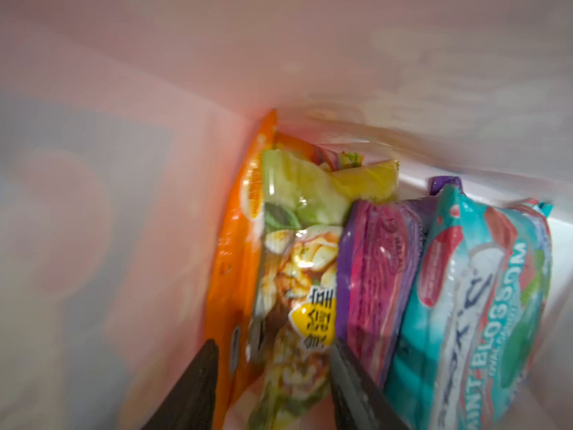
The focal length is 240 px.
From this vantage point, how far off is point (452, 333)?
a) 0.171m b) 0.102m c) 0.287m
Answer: b
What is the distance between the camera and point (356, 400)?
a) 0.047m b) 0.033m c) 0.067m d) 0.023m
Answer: c
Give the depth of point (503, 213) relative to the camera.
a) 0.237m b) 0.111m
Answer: b
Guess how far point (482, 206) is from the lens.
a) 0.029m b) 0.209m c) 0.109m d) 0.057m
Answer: c
